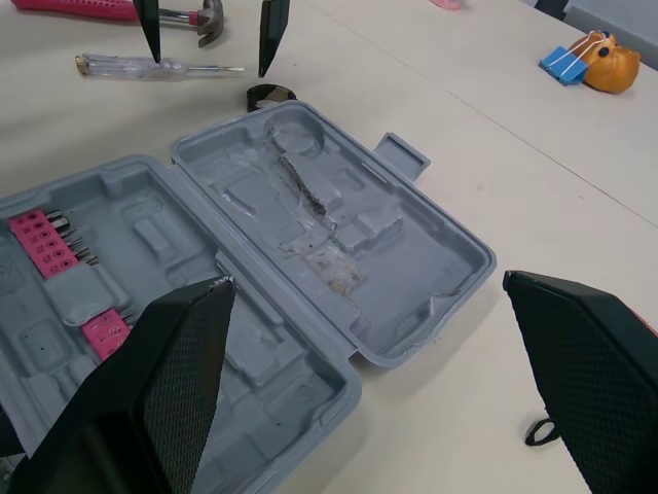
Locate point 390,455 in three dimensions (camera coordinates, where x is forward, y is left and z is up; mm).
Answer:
(192, -27, -98)

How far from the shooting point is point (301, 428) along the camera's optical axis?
182 mm

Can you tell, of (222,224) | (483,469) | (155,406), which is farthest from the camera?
(222,224)

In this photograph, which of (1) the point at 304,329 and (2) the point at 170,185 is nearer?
(1) the point at 304,329

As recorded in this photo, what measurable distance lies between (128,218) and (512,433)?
0.243 meters

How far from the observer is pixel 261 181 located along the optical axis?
275 mm

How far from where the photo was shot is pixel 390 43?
0.466m

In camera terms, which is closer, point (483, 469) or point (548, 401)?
point (548, 401)

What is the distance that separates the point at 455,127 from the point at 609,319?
0.349 m

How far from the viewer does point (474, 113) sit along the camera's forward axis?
408 millimetres

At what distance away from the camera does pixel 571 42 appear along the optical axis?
592mm

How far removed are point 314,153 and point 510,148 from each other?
202 millimetres

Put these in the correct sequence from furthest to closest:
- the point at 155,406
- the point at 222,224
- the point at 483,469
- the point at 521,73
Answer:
the point at 521,73 > the point at 222,224 > the point at 483,469 > the point at 155,406

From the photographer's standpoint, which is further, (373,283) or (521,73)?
(521,73)

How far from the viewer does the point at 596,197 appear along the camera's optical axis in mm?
363

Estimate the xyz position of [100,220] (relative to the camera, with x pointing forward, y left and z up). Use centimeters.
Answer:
(22.9, 13.4, 1.7)

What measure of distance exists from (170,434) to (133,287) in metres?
0.162

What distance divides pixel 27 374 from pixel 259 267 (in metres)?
0.113

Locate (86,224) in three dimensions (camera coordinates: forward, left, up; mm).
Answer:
(225, 140, 14)

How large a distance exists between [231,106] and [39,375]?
24.0 centimetres

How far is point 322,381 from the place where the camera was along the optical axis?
0.639 ft

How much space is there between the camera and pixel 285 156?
0.942ft

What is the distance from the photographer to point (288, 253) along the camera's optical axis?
24.2 centimetres
